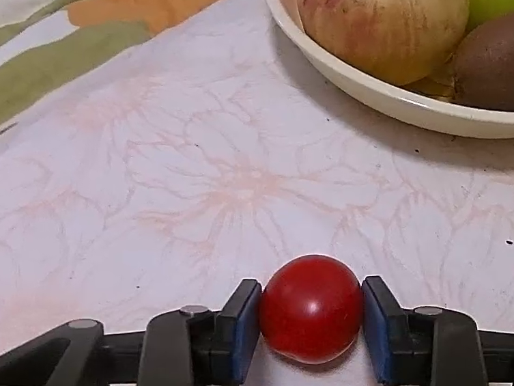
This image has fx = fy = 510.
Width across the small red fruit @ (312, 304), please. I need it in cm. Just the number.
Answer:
3.0
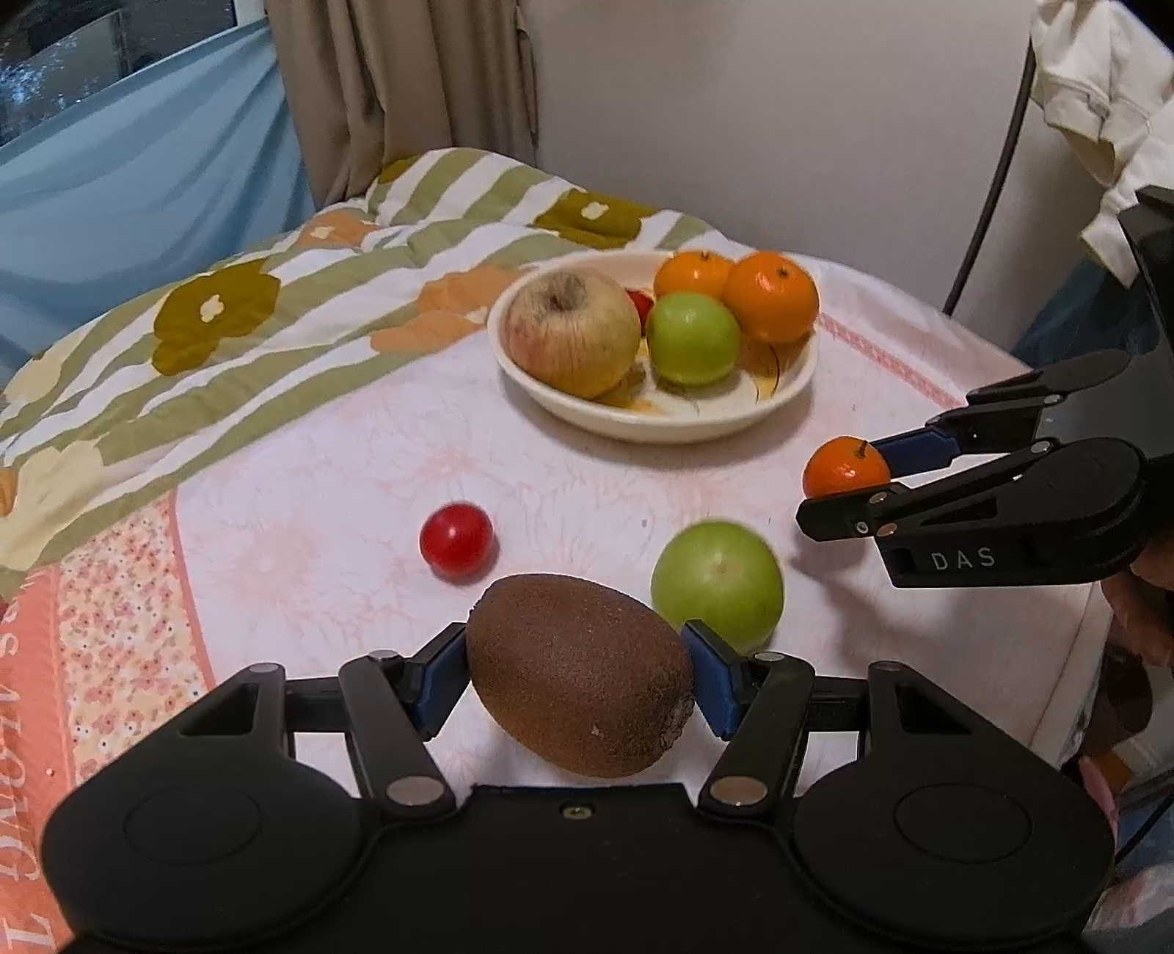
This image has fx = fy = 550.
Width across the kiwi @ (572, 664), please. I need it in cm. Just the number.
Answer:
6.2
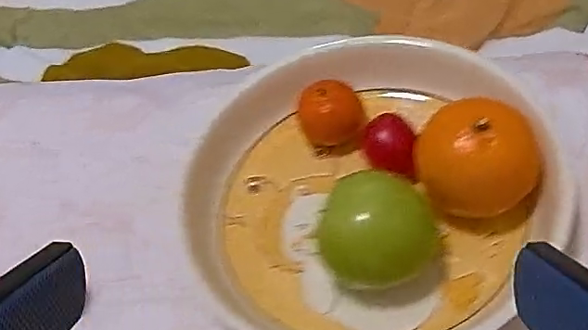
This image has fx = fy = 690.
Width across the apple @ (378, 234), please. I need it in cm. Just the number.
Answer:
5.5
